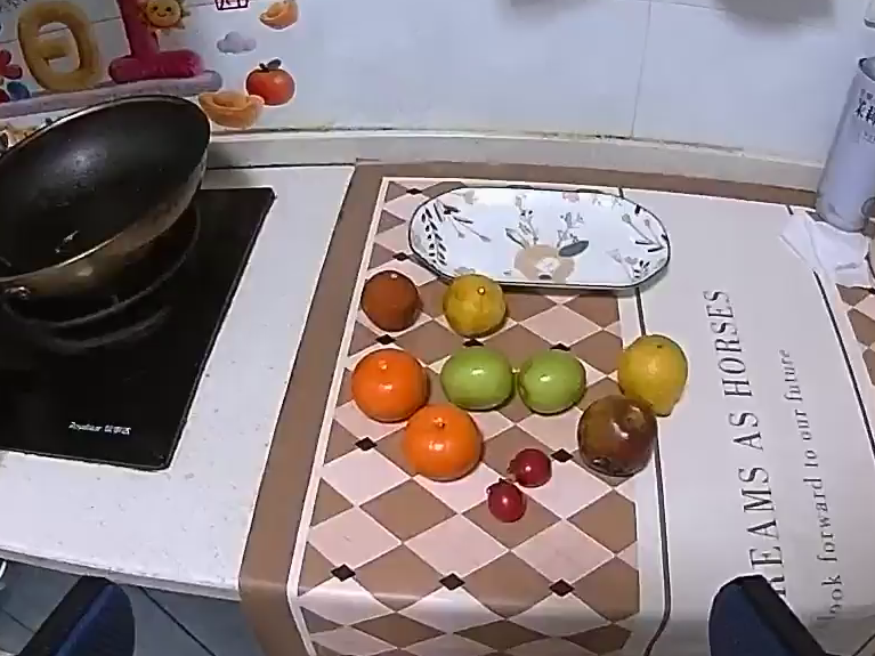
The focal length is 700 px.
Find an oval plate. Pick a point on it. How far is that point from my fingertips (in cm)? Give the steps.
Where the fingertips would meet: at (422, 558), depth ~ 13.1 cm
Oval plate: at (536, 241), depth ~ 75.0 cm
Forward = object depth - fingertip depth = 75.0 - 13.1 = 61.9 cm
Right of the fingertips ~ 12.3 cm
Down from the fingertips ~ -18.1 cm
Distance = sqrt(forward**2 + right**2 + down**2) = sqrt(61.9**2 + 12.3**2 + (-18.1)**2) = 65.7 cm
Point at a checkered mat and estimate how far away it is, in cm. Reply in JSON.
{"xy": [485, 606], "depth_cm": 50.8}
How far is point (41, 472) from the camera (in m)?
0.59
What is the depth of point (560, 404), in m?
0.59
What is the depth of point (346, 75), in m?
0.79
